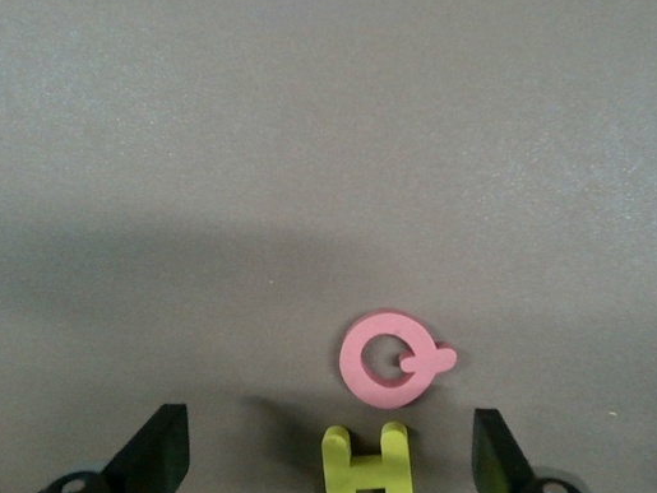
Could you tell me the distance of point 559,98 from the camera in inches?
6.23

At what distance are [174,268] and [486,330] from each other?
0.110 meters

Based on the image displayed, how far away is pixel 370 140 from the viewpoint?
6.52 inches

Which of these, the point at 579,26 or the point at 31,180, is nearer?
the point at 579,26

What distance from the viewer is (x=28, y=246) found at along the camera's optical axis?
0.180 m

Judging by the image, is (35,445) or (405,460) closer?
(405,460)

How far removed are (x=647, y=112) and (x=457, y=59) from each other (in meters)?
0.065

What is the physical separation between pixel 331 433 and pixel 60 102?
14.7 centimetres

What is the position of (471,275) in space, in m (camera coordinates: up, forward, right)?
(-0.010, 0.164, 0.048)

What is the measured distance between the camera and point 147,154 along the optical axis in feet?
0.572

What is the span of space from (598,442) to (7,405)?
8.23 inches

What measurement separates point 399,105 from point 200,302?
9.6 cm

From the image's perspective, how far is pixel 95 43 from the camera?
0.174 m

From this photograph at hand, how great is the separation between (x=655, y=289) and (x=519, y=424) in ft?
0.212

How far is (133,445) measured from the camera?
0.127 metres

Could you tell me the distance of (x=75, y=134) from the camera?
6.95 inches

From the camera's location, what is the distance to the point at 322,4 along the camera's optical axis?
16.5 cm

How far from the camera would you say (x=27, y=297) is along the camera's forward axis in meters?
0.181

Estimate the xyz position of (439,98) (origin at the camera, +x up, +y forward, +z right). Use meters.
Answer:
(0.049, 0.163, 0.037)

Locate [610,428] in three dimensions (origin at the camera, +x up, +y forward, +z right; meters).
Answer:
(-0.063, 0.162, 0.097)

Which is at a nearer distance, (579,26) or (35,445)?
(579,26)
